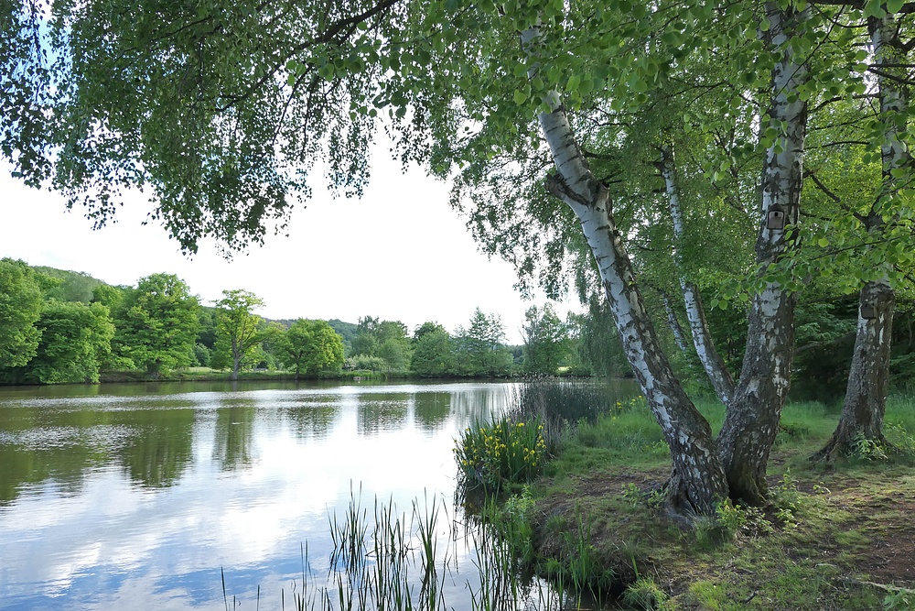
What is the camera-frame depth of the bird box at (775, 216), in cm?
385.2
